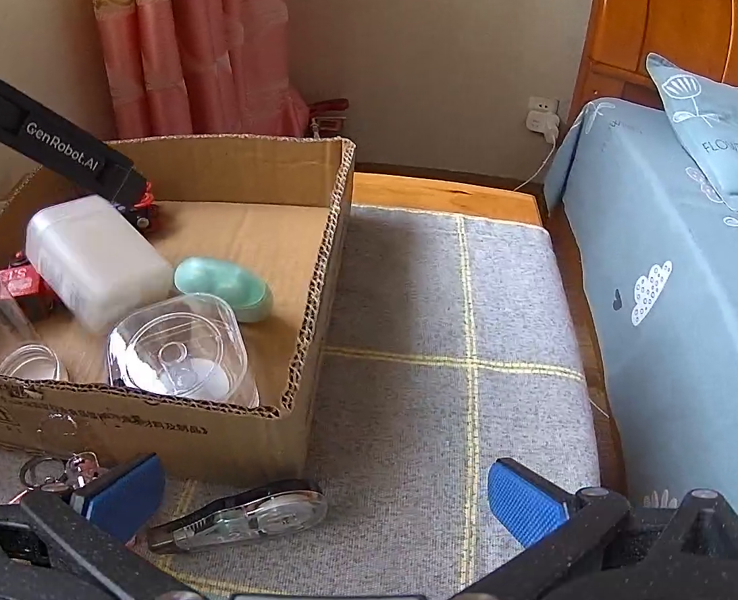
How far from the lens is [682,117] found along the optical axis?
0.874m

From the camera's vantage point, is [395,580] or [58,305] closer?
[395,580]

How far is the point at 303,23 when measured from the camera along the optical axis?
115.8 cm

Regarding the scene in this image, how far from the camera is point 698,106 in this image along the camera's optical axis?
2.819 ft

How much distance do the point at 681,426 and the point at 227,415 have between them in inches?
25.44

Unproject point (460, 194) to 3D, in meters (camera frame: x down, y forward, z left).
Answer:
(-0.097, 0.452, -0.084)

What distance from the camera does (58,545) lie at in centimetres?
6.0

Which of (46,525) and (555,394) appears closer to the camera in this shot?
(46,525)

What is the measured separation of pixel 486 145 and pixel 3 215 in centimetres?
128.7

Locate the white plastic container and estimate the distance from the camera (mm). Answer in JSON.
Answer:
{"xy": [96, 260], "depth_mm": 275}

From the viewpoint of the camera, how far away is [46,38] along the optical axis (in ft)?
1.604

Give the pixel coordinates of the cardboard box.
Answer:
(317, 257)

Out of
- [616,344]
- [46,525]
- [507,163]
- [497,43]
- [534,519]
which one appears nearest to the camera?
[46,525]

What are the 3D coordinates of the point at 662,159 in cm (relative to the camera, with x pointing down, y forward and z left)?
(-27.9, 82.6, -56.5)

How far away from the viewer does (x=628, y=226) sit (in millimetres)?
829

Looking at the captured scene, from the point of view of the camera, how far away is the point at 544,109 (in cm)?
126.5

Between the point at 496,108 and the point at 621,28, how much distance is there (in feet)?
1.443

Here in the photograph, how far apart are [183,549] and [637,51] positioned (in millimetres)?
1247

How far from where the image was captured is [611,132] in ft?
3.002
